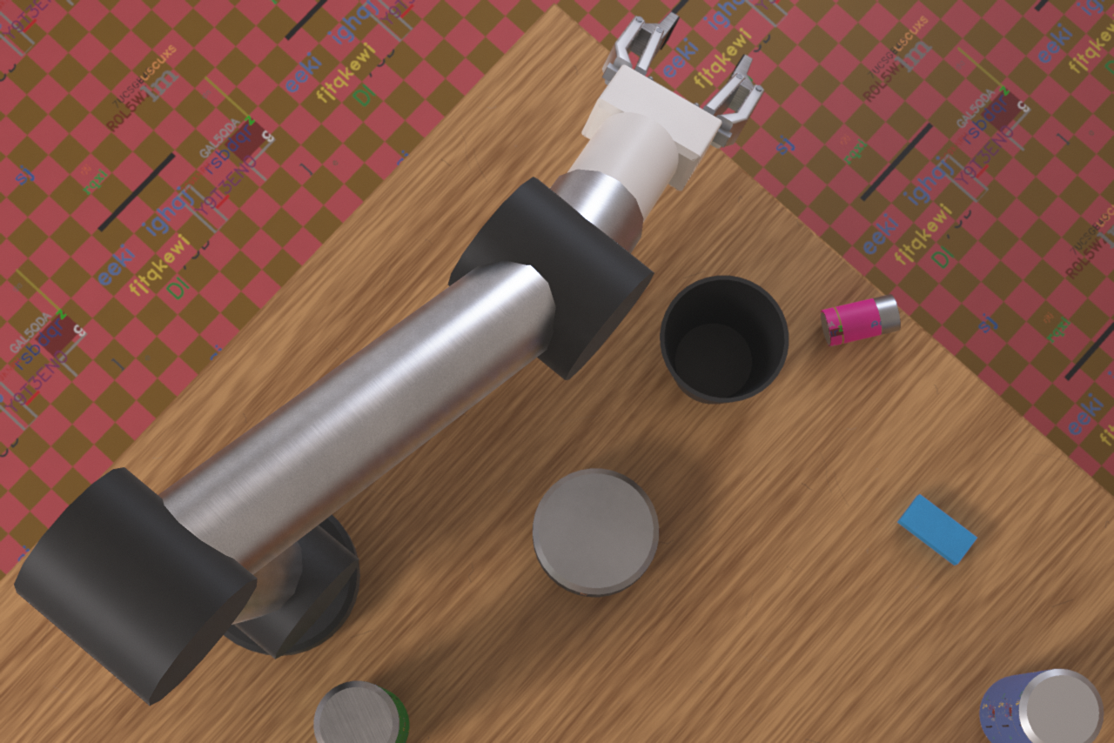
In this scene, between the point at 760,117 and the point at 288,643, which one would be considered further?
the point at 760,117

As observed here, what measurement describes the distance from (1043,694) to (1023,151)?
0.935 meters

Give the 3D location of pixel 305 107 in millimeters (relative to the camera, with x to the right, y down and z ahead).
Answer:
(-246, -258, 2243)

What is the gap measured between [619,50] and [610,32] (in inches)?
31.24

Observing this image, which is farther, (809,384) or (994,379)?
(994,379)

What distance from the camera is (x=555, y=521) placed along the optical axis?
1.536m

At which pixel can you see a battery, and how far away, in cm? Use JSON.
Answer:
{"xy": [860, 320], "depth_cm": 157.1}

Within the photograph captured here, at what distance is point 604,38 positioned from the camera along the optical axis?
2259 millimetres

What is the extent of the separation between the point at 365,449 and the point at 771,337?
1.348 feet

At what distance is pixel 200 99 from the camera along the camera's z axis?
2.243m

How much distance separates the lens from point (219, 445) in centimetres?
157.7

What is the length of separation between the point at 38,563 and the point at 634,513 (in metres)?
0.518

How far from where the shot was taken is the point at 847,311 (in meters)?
1.573

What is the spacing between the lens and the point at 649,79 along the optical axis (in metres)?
1.461

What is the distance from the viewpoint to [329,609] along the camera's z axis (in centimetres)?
152.5

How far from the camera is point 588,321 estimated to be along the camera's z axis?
4.242 feet

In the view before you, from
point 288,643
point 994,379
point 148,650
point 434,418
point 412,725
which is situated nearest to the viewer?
point 148,650

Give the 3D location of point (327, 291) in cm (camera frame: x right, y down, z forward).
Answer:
(-15.9, -5.5, 159.5)
